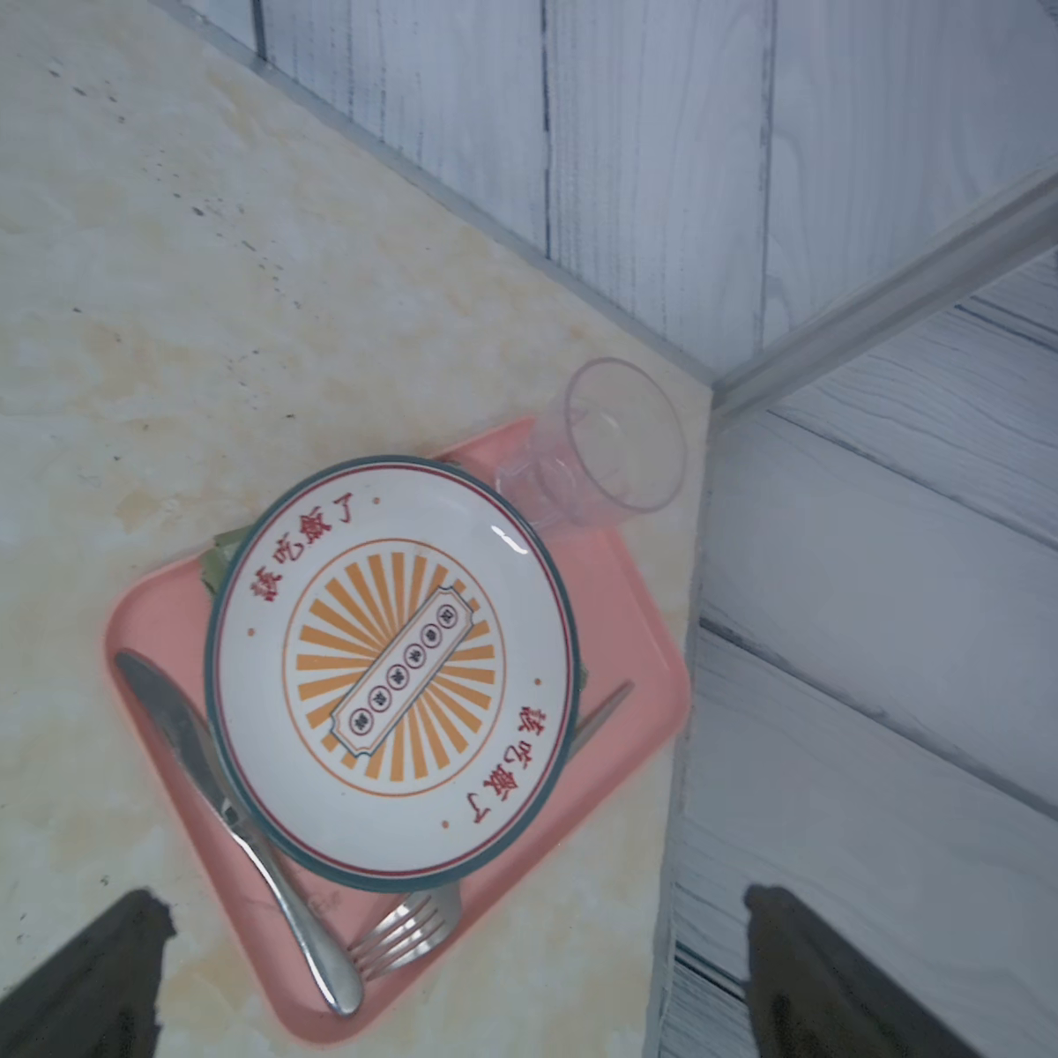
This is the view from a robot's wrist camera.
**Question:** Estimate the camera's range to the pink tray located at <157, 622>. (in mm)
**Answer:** 279 millimetres

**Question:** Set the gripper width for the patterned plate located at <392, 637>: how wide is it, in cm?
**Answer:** 19.6 centimetres

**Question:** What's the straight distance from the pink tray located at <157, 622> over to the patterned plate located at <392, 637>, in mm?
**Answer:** 113 millimetres

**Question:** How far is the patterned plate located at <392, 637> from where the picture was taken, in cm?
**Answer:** 31.4 centimetres

